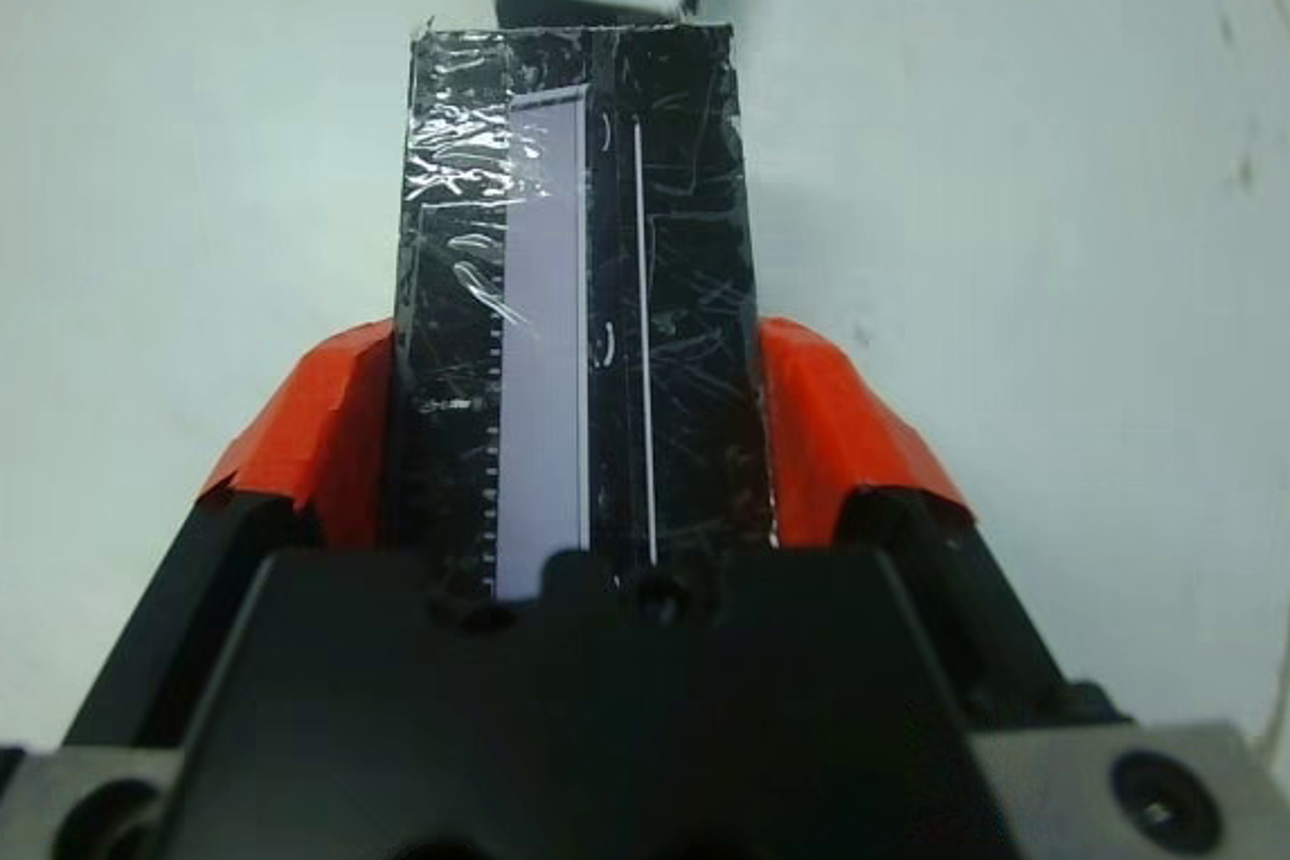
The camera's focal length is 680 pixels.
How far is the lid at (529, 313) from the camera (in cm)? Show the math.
True size ≈ 5.9 cm
Edge pixels: (394, 317), (754, 307)
Apparent size = √((754 − 394)² + (317 − 307)²) = 360 px
Depth = focal length × true size ÷ apparent size = 680 × 5.9 ÷ 360 = 11.1 cm
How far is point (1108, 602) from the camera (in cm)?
12.7
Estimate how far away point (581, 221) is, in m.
0.114
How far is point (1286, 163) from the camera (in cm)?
16.2
